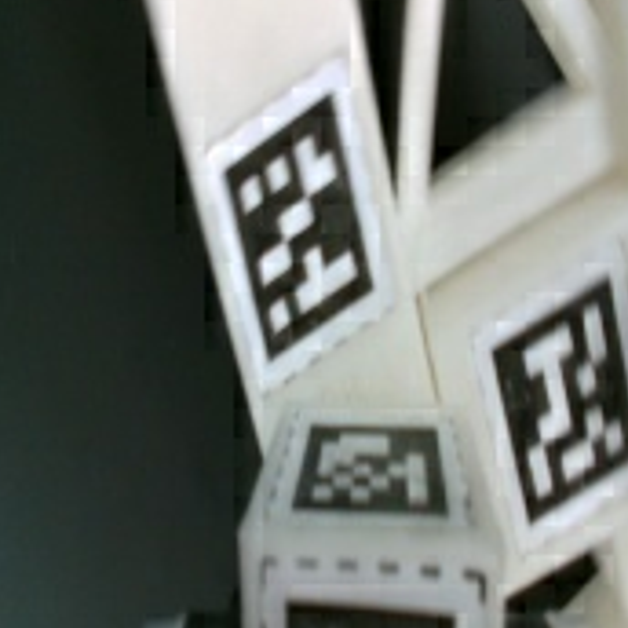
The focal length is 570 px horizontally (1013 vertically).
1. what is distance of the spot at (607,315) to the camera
10.1 centimeters
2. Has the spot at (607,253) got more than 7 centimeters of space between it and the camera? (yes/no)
Yes
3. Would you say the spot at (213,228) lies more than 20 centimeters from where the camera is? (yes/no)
No
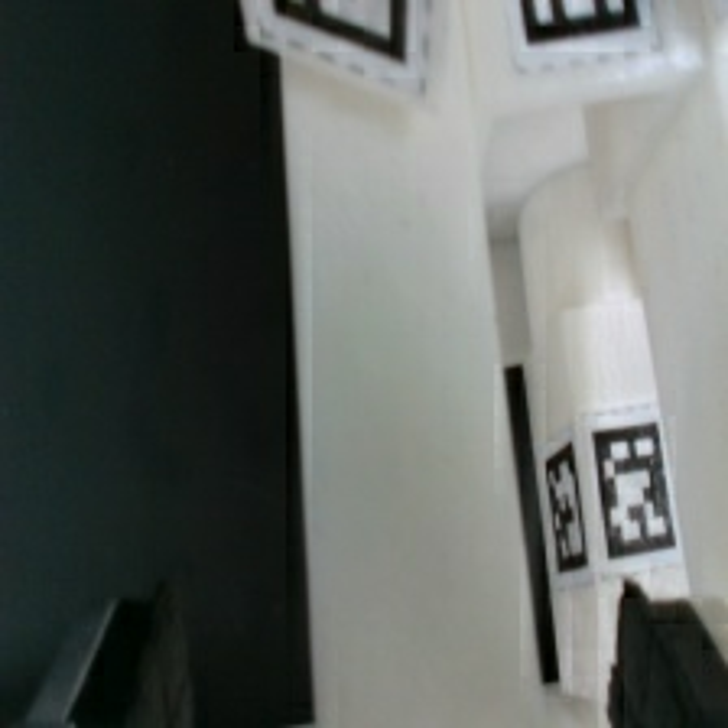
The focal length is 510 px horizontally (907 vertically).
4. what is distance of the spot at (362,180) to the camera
8.6 centimeters
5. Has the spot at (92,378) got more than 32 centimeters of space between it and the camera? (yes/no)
No
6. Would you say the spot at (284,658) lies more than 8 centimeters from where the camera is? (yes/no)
Yes
